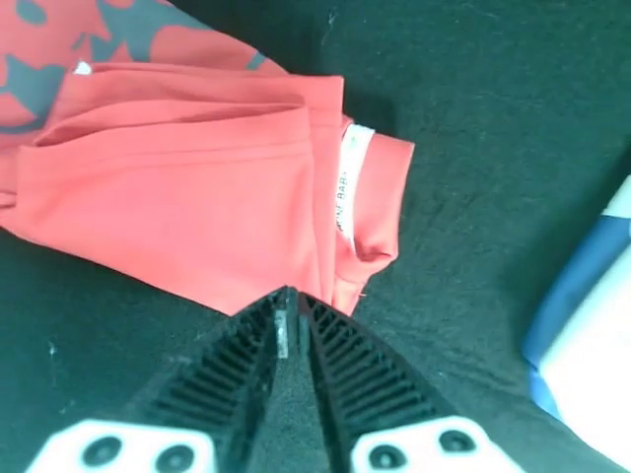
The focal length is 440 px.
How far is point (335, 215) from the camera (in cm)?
17.8
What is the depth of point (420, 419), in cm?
8.5
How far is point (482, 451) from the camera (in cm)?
7.6
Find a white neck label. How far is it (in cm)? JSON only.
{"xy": [347, 183], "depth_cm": 17.7}
